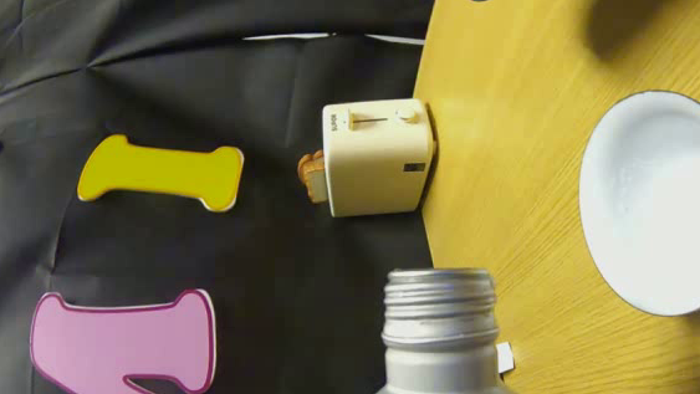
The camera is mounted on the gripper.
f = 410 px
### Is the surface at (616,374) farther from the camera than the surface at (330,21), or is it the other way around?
the surface at (330,21)

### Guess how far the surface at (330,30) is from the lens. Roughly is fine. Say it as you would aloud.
seven hundred thirty-six millimetres

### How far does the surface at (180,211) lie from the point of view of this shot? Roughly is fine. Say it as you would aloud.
six hundred twenty-three millimetres

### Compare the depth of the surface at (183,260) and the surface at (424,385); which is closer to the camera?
the surface at (424,385)

